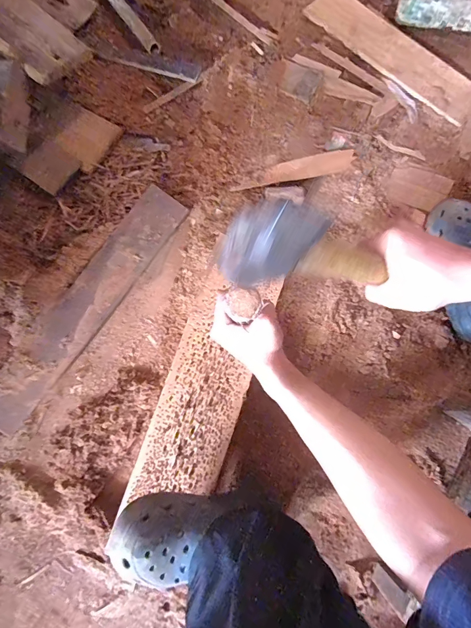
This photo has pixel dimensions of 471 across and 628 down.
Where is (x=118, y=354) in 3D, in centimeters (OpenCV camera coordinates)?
(-20.0, 6.9, 63.4)

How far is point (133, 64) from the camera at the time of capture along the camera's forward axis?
2.488ft

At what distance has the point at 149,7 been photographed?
81.5 cm

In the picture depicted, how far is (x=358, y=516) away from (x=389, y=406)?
0.324m

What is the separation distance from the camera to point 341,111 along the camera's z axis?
73.6 cm

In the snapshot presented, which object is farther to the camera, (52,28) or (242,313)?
(52,28)

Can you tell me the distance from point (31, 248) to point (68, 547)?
496 millimetres

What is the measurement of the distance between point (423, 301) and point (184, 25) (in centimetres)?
84.1

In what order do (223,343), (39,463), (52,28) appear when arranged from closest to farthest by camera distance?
(223,343) < (39,463) < (52,28)

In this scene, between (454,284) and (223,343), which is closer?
(454,284)

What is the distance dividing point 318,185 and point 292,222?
52.7 cm

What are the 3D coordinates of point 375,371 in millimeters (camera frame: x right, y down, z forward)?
(232, 96, 614)

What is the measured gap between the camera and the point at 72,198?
0.702 metres

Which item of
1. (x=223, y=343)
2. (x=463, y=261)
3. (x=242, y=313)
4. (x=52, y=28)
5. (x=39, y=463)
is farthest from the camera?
(x=52, y=28)

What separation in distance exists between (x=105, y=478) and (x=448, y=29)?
1081mm

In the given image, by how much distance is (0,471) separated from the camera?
0.587 metres

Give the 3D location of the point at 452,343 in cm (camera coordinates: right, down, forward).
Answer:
(37.4, 5.2, 63.9)

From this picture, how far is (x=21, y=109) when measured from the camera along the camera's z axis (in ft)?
2.180

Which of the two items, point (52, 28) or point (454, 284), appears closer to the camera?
point (454, 284)

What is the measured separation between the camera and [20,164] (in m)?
0.682

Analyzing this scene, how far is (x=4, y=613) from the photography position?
554mm

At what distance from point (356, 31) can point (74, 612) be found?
1164mm

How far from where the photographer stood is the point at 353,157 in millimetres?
717
